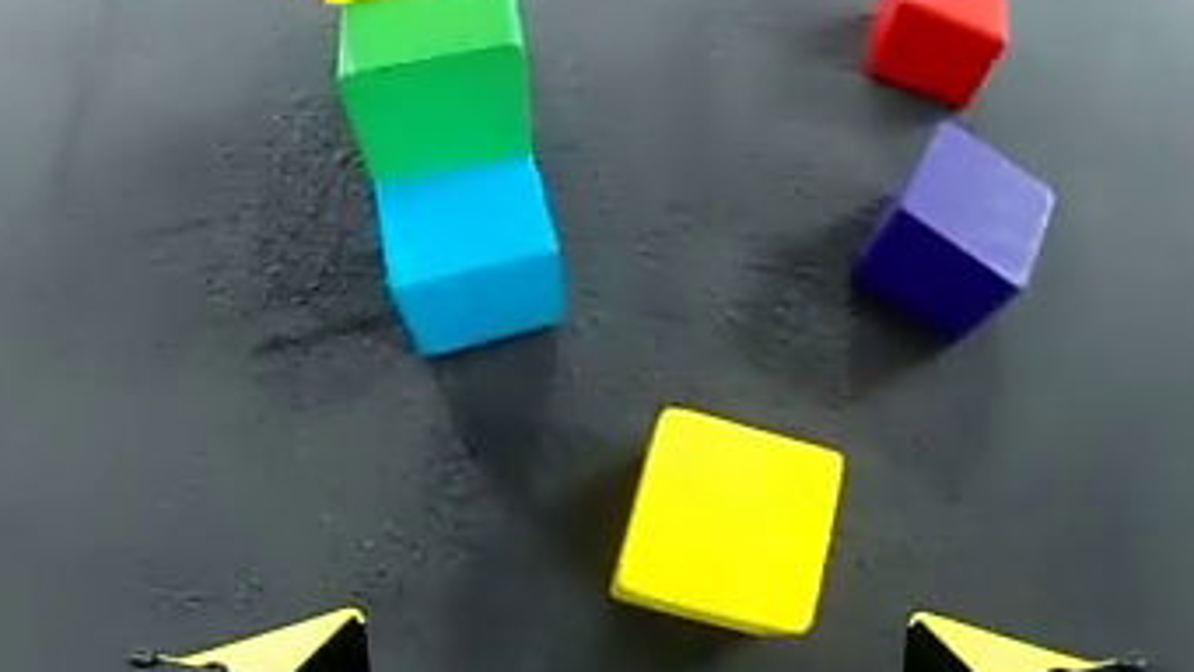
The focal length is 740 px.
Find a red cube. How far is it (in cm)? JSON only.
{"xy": [943, 8], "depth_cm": 16.2}
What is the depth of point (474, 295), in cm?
13.2
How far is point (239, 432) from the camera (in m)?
0.140
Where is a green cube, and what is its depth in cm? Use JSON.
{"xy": [432, 68], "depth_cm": 10.6}
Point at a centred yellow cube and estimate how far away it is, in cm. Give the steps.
Position in the image: (726, 547)
Endpoints: (634, 499), (827, 551)
Apparent size = √((827 - 634)² + (551 - 499)²) = 200 px
Actual size ≈ 3.2 cm
Depth = focal length × actual size / apparent size = 740 × 3.2 / 200 = 11.8 cm
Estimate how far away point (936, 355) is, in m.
0.159
